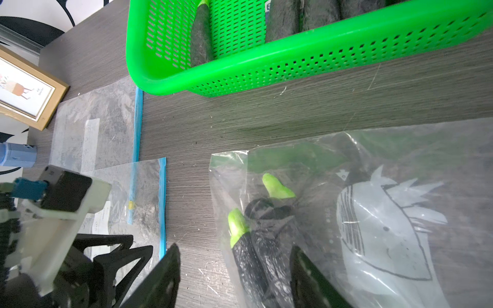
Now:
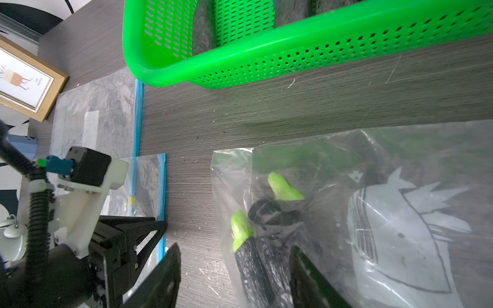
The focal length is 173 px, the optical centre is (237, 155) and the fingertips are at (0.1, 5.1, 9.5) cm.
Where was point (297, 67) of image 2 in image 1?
[288, 76]
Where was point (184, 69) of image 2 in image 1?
[184, 80]
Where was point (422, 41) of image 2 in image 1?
[396, 53]
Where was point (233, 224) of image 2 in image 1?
[230, 221]
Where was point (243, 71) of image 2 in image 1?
[238, 80]
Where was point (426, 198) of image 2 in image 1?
[406, 193]
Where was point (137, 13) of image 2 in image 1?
[139, 28]
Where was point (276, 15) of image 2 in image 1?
[267, 29]
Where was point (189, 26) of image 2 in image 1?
[187, 39]
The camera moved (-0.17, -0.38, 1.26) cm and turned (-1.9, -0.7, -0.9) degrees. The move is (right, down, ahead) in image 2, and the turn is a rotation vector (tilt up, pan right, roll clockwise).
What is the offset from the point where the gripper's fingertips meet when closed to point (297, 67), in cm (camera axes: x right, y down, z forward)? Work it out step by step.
Same point in image 1: (288, 76)
Lens distortion: small
Corrected for the turn = (288, 76) rotated by (1.9, 0.7, 0.9) degrees = (292, 69)
Parallax in x = 292 - 297 = -5 px, too small to triangulate
Depth: about 17.8 cm
Right of the camera: about 6.3 cm
Down from the camera: about -8.5 cm
Offset = (right, down, depth) - fingertips = (6.3, -8.5, 17.8) - (0.1, 5.1, 9.5) = (6.2, -13.6, 8.3) cm
If I closed now, would that point be between the fingertips? no
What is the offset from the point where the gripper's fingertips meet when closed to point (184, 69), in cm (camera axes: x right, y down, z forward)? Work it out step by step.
Same point in image 1: (184, 80)
Lens distortion: small
Corrected for the turn = (184, 80) rotated by (1.9, 0.7, 0.9) degrees = (187, 73)
Parallax in y = 73 - 69 = 4 px, too small to triangulate
Depth: about 14.2 cm
Right of the camera: about -4.3 cm
Down from the camera: about -6.6 cm
Offset = (right, down, depth) - fingertips = (-4.3, -6.6, 14.2) - (0.1, 5.1, 9.5) = (-4.4, -11.7, 4.7) cm
If I closed now, would that point be between the fingertips? no
